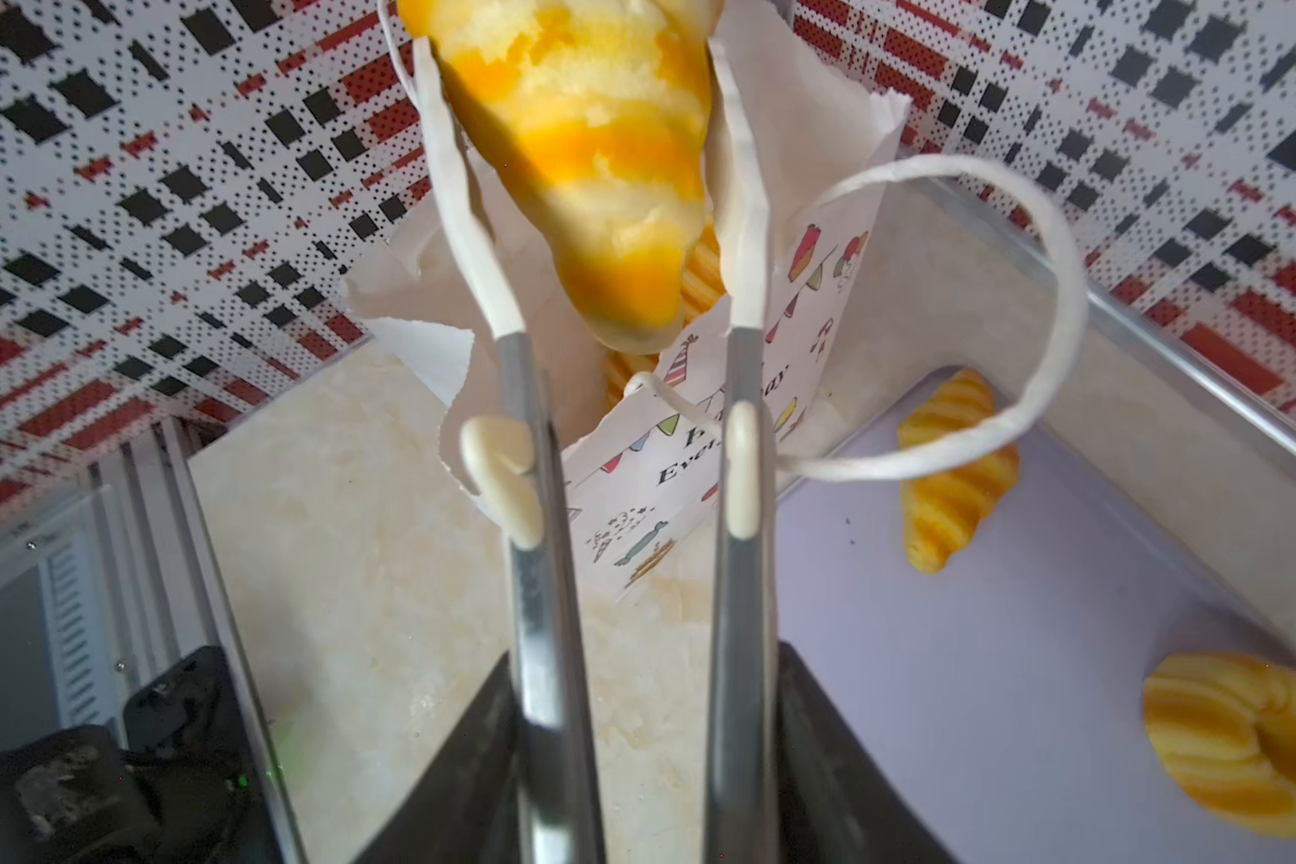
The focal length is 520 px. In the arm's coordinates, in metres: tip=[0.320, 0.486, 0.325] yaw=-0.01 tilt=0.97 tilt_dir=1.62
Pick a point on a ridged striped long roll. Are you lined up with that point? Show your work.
Ridged striped long roll: at (567, 25)
Where the gripper would land if lowered straight down: (685, 699)
Gap right in the picture ~ -0.014 m
Gap up in the picture ~ 0.121 m
Picture right, in the arm's axes = (cos(yaw), sin(yaw)) = (cos(-0.01), sin(-0.01)) = (1.000, -0.010)
Picture up, in the arm's axes = (-sin(yaw), cos(yaw)) = (0.010, 1.000)
Move = gap right * picture right + gap up * picture up = -0.014 * (1.000, -0.010) + 0.121 * (0.010, 1.000) = (-0.013, 0.121) m
New position = tip + move = (0.320, 0.486) + (-0.013, 0.121) = (0.307, 0.607) m
Length of the move = sqrt((-0.013)**2 + 0.121**2) = 0.122 m
Lined up (within 0.02 m)? 0.122 >= 0.02, so no
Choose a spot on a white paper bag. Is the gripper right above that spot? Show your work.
White paper bag: at (639, 456)
Where the gripper would land if lowered straight down: (685, 699)
Gap right in the picture ~ -0.014 m
Gap up in the picture ~ 0.093 m
Picture right, in the arm's axes = (cos(yaw), sin(yaw)) = (cos(-0.01), sin(-0.01)) = (1.000, -0.010)
Picture up, in the arm's axes = (-sin(yaw), cos(yaw)) = (0.010, 1.000)
Move = gap right * picture right + gap up * picture up = -0.014 * (1.000, -0.010) + 0.093 * (0.010, 1.000) = (-0.013, 0.093) m
New position = tip + move = (0.320, 0.486) + (-0.013, 0.093) = (0.307, 0.579) m
Length of the move = sqrt((-0.013)**2 + 0.093**2) = 0.094 m
Lined up (within 0.02 m)? 0.094 >= 0.02, so no
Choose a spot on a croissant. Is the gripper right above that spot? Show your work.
Croissant: at (954, 498)
Where the gripper would land if lowered straight down: (685, 699)
Gap right in the picture ~ 0.193 m
Gap up in the picture ~ 0.116 m
Picture right, in the arm's axes = (cos(yaw), sin(yaw)) = (cos(-0.01), sin(-0.01)) = (1.000, -0.010)
Picture up, in the arm's axes = (-sin(yaw), cos(yaw)) = (0.010, 1.000)
Move = gap right * picture right + gap up * picture up = 0.193 * (1.000, -0.010) + 0.116 * (0.010, 1.000) = (0.194, 0.114) m
New position = tip + move = (0.320, 0.486) + (0.194, 0.114) = (0.514, 0.600) m
Length of the move = sqrt(0.194**2 + 0.114**2) = 0.225 m
Lined up (within 0.02 m)? 0.225 >= 0.02, so no
